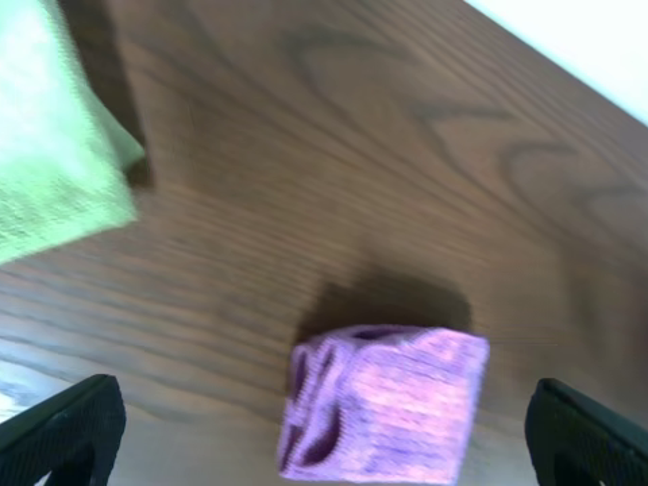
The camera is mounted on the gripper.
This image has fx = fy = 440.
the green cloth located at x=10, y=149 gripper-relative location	Left by 13 cm; up by 3 cm; forward by 11 cm
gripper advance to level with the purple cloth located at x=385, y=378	14 cm
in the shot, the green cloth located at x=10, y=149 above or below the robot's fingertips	Above
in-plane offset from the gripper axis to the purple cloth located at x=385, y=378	Right by 4 cm; down by 13 cm
